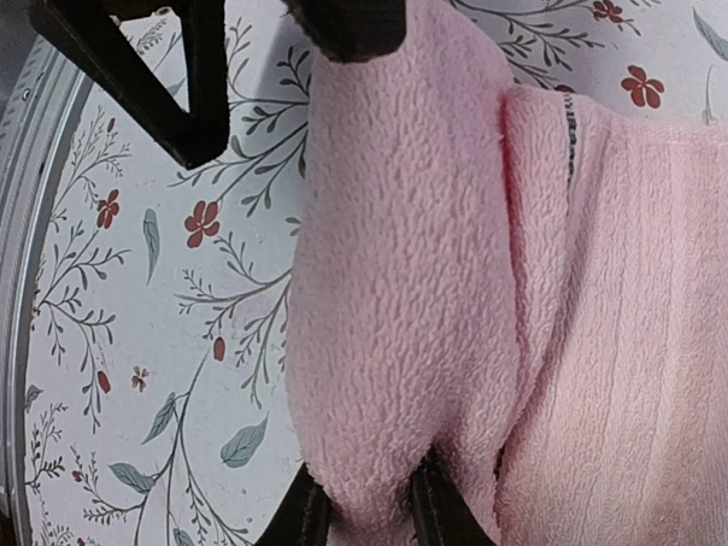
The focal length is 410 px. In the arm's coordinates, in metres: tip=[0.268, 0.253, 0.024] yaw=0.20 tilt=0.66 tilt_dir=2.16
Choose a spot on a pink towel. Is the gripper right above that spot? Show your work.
Pink towel: at (522, 274)
Where the gripper would land: (372, 464)
Gap right in the image ≈ 0.037 m
Gap up in the image ≈ 0.046 m
Image right, in the arm's axes = (cos(yaw), sin(yaw)) = (cos(0.20), sin(0.20)) = (0.980, 0.199)
Image up, in the arm's axes = (-sin(yaw), cos(yaw)) = (-0.199, 0.980)
Move = gap right × image right + gap up × image up = 0.037 × (0.980, 0.199) + 0.046 × (-0.199, 0.980) = (0.027, 0.052) m
Target = tip + move = (0.268, 0.253) + (0.027, 0.052) = (0.295, 0.305) m
Length of the move = √(0.027² + 0.052²) = 0.059 m
Lined up (within 0.02 m)? 0.059 ≥ 0.02, so no
